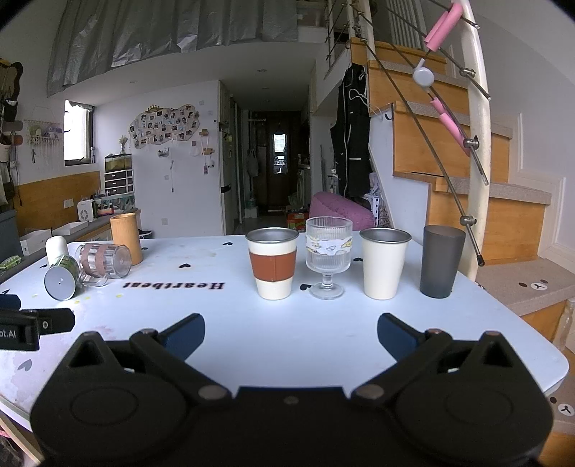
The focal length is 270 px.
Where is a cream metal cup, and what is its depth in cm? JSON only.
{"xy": [383, 268], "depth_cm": 38.1}
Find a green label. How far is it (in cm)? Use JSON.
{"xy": [70, 263], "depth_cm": 39.7}
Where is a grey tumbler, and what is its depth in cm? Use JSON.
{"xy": [440, 260], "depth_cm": 37.5}
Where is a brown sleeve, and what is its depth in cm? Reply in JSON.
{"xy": [274, 268], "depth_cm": 39.1}
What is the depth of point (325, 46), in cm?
160.9
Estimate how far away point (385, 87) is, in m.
0.888
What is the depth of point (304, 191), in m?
3.710
